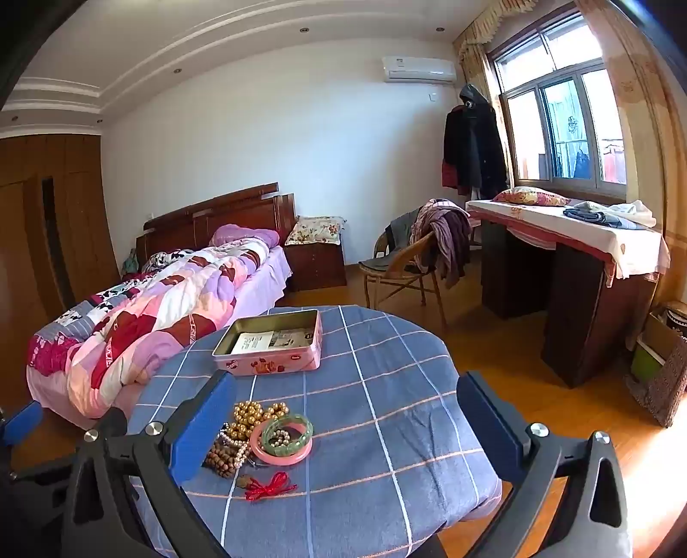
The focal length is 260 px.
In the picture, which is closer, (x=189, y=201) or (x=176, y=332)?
(x=176, y=332)

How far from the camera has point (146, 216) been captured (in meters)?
2.459

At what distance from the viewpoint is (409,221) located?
1.650 metres

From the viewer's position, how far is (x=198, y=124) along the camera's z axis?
7.030ft

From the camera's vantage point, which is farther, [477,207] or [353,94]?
[353,94]

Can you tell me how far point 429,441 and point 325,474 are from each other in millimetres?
123

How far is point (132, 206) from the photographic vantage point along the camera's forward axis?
2.396 m

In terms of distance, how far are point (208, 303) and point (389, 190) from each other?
6.955 feet

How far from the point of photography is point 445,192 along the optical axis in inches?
98.40

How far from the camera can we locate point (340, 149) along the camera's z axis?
234.3 cm

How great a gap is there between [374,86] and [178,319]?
2.742 metres

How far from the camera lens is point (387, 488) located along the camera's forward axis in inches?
8.37

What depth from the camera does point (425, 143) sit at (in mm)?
2319

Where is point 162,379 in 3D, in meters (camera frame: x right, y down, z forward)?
(-0.372, 0.169, 0.422)

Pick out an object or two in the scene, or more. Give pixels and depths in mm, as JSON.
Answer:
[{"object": "table", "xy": [386, 407], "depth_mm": 328}]

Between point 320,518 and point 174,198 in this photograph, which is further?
point 174,198

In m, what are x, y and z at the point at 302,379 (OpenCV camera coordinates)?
(-0.072, 0.139, 0.420)

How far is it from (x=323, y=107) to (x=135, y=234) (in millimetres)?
2739
